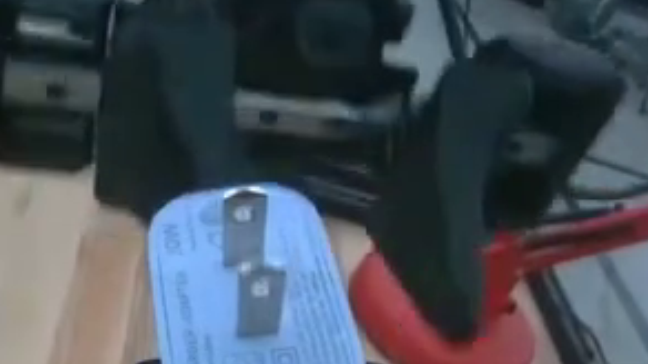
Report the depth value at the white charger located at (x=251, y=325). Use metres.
about 0.099 metres
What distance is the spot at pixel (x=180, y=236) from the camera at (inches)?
about 4.3 inches
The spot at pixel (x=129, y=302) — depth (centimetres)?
about 46.8 centimetres
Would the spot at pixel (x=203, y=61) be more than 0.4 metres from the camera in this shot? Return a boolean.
false
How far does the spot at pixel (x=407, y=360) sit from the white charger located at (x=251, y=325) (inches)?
about 17.7 inches
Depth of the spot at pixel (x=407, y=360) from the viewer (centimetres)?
about 52.9 centimetres
